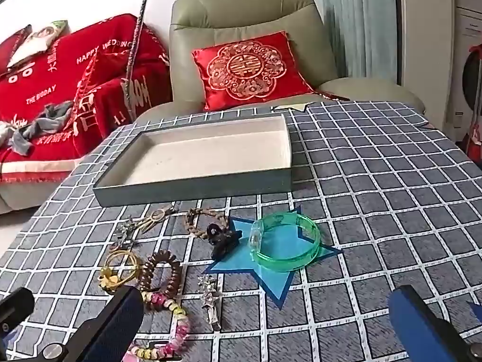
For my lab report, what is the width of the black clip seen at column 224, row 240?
I'd say 3.1 centimeters.
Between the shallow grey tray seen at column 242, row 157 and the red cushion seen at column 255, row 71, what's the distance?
Estimated: 72.3 centimeters.
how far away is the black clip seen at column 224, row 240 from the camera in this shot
It's about 29.6 centimeters away.
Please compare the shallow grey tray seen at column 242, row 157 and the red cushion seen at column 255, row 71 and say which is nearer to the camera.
It looks like the shallow grey tray is nearer.
